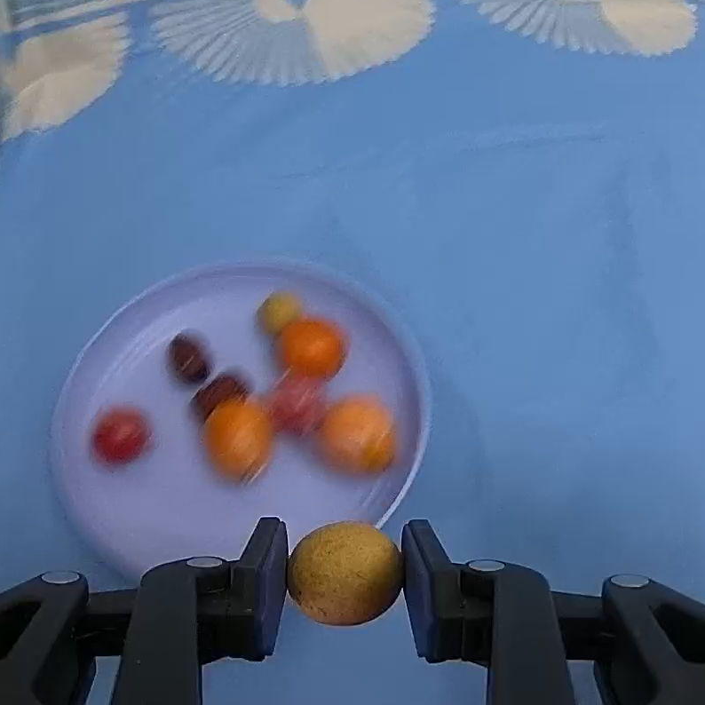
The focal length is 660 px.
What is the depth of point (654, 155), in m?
0.464
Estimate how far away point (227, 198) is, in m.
0.458
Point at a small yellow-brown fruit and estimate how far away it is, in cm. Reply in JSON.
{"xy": [344, 573], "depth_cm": 12.9}
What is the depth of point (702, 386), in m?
0.358
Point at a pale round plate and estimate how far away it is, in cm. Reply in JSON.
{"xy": [102, 502], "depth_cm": 32.5}
